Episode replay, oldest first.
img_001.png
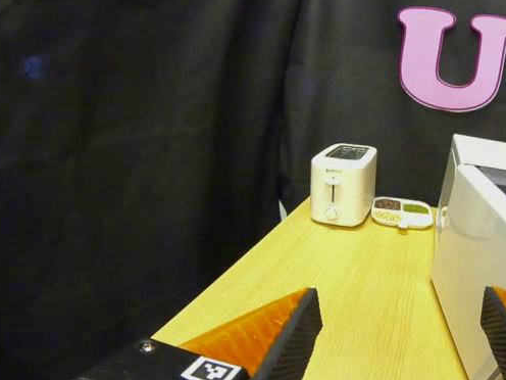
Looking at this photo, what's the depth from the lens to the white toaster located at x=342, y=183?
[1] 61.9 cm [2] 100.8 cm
1
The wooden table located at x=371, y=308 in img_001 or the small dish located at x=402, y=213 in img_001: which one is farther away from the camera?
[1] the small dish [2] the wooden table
1
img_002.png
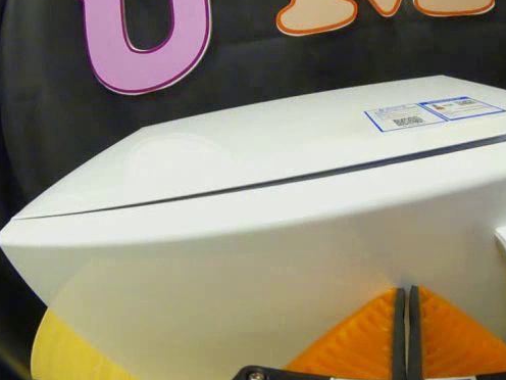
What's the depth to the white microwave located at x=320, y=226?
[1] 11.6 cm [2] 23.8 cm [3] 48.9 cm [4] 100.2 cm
1
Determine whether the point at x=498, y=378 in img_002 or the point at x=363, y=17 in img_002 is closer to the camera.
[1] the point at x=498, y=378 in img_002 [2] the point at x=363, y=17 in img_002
1
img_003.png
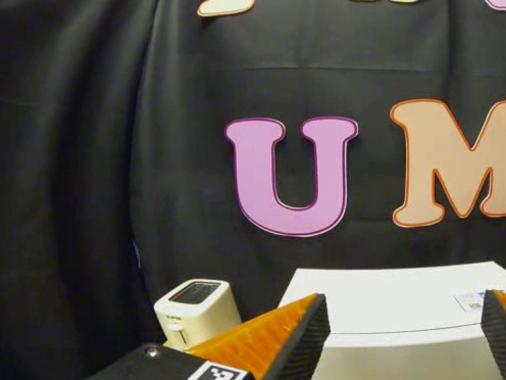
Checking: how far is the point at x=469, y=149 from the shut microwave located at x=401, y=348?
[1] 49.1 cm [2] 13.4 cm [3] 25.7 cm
1
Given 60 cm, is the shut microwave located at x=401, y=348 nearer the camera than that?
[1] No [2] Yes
2
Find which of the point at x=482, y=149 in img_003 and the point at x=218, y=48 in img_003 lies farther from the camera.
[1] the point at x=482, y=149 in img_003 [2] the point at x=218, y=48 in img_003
2
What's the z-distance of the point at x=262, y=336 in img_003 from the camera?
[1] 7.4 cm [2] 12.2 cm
2
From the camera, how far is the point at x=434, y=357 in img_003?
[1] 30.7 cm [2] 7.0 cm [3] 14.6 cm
1
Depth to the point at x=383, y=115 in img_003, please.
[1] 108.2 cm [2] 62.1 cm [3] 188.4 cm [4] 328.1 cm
2
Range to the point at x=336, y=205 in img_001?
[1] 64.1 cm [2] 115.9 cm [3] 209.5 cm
1
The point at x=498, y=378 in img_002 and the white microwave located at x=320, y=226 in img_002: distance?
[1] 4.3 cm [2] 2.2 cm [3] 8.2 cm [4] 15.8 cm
3
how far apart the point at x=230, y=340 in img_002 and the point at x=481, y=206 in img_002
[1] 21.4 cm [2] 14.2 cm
2
